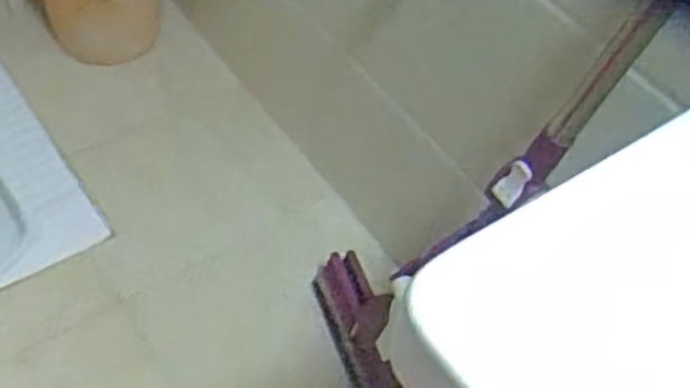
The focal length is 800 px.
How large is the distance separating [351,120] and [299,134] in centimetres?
12.7

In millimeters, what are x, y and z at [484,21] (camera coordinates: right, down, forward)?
(169, -212, 991)

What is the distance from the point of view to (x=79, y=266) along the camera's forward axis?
1.211 meters

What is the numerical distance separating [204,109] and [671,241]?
3.569 ft

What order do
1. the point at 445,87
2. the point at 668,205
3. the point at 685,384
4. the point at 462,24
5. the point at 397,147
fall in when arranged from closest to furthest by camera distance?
1. the point at 668,205
2. the point at 685,384
3. the point at 462,24
4. the point at 445,87
5. the point at 397,147

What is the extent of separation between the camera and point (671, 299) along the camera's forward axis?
42.4 centimetres

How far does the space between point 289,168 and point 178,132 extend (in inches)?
8.13

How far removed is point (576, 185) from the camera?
1.270 feet

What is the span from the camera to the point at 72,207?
1268 millimetres

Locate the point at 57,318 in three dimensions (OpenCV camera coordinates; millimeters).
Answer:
(-422, 183, 1160)

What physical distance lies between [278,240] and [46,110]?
0.499 metres

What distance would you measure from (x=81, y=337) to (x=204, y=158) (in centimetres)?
37.5

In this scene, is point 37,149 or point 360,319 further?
point 37,149

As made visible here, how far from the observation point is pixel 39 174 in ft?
4.251

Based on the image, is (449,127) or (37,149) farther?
(37,149)

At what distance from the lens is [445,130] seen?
46.66 inches

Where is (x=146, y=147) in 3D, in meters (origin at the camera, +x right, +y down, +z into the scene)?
(-0.344, -0.080, 1.374)

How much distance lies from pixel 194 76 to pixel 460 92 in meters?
0.522

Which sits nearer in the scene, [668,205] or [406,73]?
[668,205]

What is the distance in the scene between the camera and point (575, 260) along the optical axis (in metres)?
0.404

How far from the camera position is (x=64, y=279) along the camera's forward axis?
3.922 ft

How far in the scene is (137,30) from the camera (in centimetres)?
141.8

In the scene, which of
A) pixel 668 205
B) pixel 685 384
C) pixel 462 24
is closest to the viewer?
pixel 668 205
